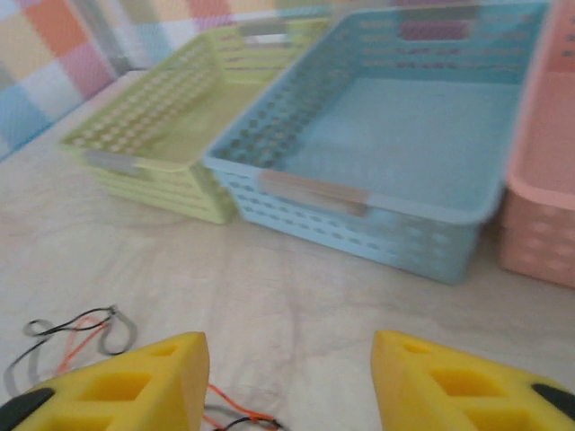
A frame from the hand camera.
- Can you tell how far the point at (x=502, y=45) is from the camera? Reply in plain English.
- The camera sees the point at (x=502, y=45) at a depth of 35.5 cm.
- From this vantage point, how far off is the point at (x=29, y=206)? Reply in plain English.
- From where the picture was taken, the point at (x=29, y=206) is about 46.7 cm away.
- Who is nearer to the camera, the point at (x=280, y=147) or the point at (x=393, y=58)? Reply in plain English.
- Between the point at (x=280, y=147) and the point at (x=393, y=58), the one closer to the camera is the point at (x=280, y=147).
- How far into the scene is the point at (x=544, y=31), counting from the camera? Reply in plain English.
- From the viewpoint of this photo, the point at (x=544, y=31) is 27.6 cm away.
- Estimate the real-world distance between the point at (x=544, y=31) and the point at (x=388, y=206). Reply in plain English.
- Taking depth into account, the point at (x=544, y=31) and the point at (x=388, y=206) are 21.8 cm apart.
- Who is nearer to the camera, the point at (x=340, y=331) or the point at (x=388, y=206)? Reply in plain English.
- Weighing the point at (x=340, y=331) against the point at (x=388, y=206) for camera distance, the nearer is the point at (x=388, y=206).
